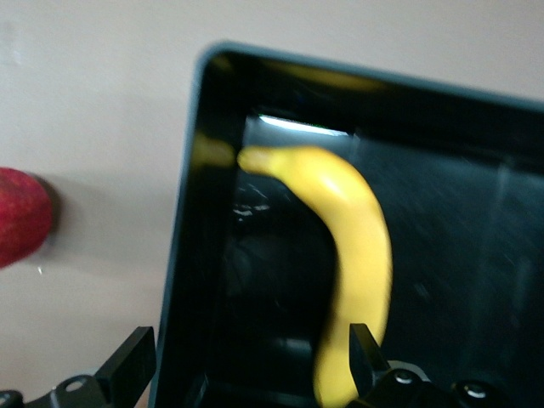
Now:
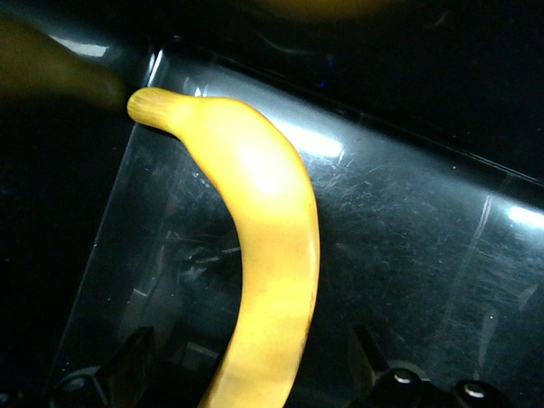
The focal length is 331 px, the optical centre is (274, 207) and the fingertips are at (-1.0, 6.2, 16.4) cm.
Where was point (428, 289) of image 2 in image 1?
[465, 246]
